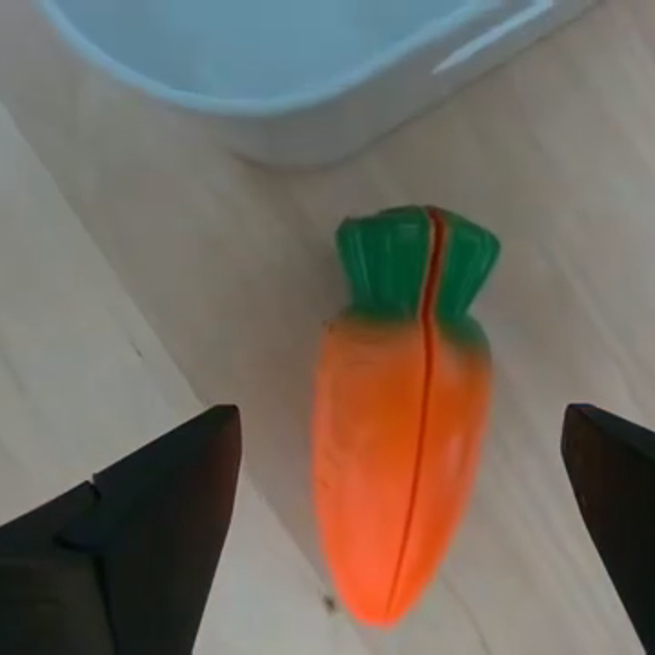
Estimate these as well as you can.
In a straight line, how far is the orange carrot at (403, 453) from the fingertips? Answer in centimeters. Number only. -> 0.6
